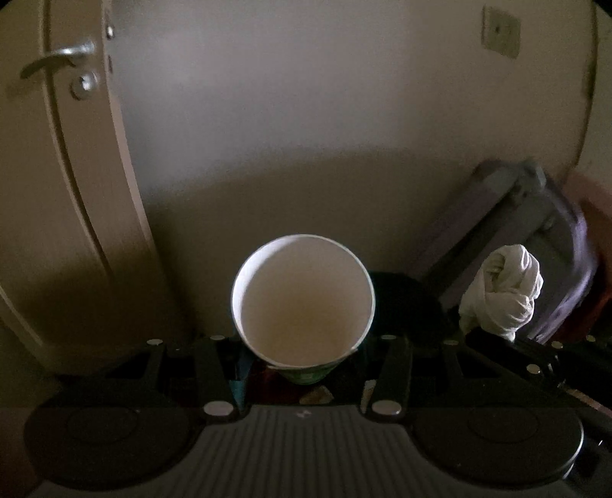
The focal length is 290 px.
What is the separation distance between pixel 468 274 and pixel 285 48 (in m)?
0.472

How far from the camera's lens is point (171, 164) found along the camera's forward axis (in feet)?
1.706

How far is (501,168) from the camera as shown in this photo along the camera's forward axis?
36.8cm

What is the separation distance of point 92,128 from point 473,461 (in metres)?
0.574

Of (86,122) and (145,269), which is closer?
(86,122)

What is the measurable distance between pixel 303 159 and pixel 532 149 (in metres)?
0.493

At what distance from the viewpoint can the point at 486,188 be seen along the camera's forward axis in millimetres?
374

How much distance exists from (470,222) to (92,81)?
658 millimetres

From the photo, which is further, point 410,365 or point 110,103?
point 110,103

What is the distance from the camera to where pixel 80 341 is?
27.18 inches

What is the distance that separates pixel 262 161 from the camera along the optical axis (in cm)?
51.6

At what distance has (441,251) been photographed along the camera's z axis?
0.451m

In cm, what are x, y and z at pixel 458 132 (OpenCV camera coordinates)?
(28.9, -23.0, 44.5)

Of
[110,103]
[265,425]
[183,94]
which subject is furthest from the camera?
[183,94]

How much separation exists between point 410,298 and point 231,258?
452mm

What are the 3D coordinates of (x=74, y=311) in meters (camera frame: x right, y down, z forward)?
(-0.648, 0.157, 0.612)

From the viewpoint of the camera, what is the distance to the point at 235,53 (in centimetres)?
38.9

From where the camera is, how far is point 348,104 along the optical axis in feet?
1.442

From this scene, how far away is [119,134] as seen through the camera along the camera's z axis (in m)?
0.392

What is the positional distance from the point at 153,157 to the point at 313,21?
0.399m

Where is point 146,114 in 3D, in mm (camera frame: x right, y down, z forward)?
(-305, -273, 450)

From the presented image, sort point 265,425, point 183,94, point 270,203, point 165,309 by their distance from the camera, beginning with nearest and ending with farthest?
1. point 265,425
2. point 183,94
3. point 270,203
4. point 165,309

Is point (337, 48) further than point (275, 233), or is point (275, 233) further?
point (275, 233)
